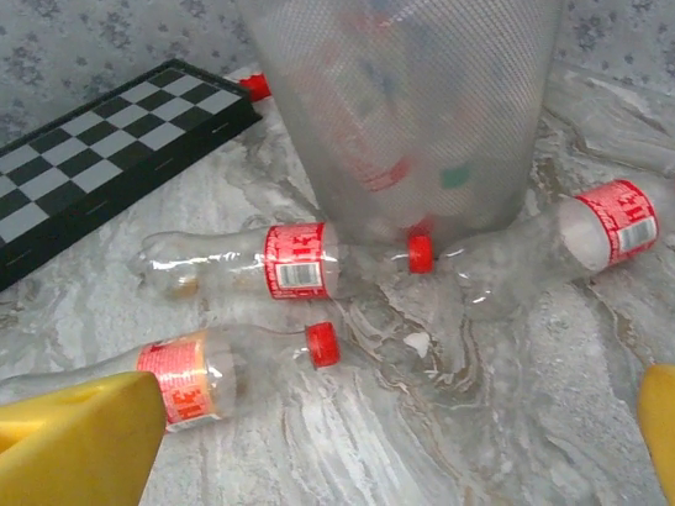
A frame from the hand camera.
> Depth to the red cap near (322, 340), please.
33.0 cm
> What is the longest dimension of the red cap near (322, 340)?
2.9 cm
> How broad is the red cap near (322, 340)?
2.0 cm
